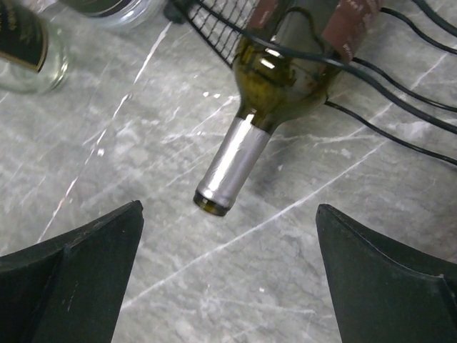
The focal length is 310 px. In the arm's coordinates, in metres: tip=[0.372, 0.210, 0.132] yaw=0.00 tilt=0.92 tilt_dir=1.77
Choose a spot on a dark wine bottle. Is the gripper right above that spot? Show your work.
Dark wine bottle: pixel (315, 26)
Where the gripper would land: (270, 195)
Offset right in the image ≈ 0.041 m
Offset up in the image ≈ 0.105 m
Image right, in the arm's axes = (cos(yaw), sin(yaw)) = (cos(0.00), sin(0.00)) = (1.000, 0.000)
Image up, in the arm's axes = (-sin(yaw), cos(yaw)) = (0.000, 1.000)
Move = offset right · image right + offset up · image up = 0.041 · (1.000, 0.000) + 0.105 · (0.000, 1.000) = (0.041, 0.105) m
New position = tip + move = (0.372, 0.210) + (0.041, 0.105) = (0.413, 0.315) m
Length of the move = √(0.041² + 0.105²) = 0.113 m
Lined up (within 0.02 m)? 0.113 ≥ 0.02, so no
